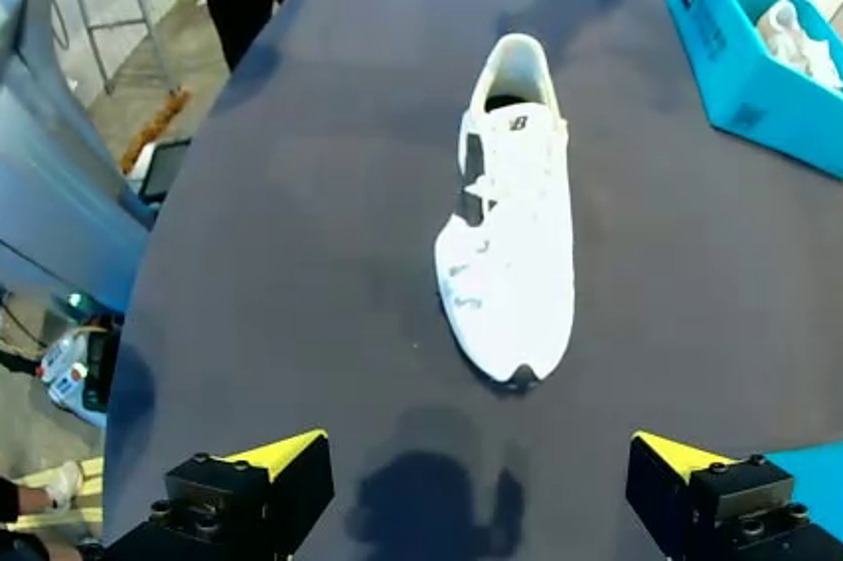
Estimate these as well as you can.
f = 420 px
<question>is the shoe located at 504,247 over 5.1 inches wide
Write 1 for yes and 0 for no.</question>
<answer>0</answer>
